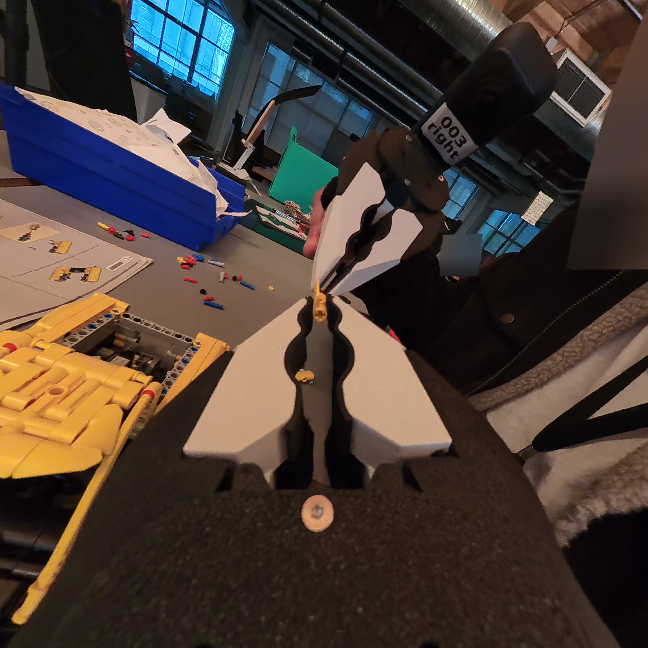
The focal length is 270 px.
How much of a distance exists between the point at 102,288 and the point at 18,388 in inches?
8.10

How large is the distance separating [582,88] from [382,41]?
2995 mm

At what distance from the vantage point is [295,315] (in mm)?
115

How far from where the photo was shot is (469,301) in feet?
1.28

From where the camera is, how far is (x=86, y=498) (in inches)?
4.13

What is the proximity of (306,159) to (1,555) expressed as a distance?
1425mm

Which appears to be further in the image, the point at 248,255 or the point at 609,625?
the point at 248,255

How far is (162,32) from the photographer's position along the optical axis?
4.85m

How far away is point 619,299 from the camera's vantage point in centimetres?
24.0

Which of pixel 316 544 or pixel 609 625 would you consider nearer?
pixel 316 544

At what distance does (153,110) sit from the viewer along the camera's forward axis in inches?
164.07

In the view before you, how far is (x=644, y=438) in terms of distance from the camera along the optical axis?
0.656 feet

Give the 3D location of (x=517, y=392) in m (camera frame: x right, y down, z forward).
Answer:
(0.208, 0.074, 0.293)

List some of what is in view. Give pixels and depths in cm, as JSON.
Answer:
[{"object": "open instruction booklet", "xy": [52, 259], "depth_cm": 28.1}, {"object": "half-built yellow car", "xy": [70, 385], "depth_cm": 12.7}, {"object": "grey bench", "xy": [168, 301], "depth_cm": 31.8}]

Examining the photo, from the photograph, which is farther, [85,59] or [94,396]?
[85,59]

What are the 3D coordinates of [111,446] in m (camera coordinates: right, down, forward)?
(-0.090, 0.052, 0.116)

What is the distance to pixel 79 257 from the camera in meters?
0.30

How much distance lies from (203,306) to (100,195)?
0.26 m
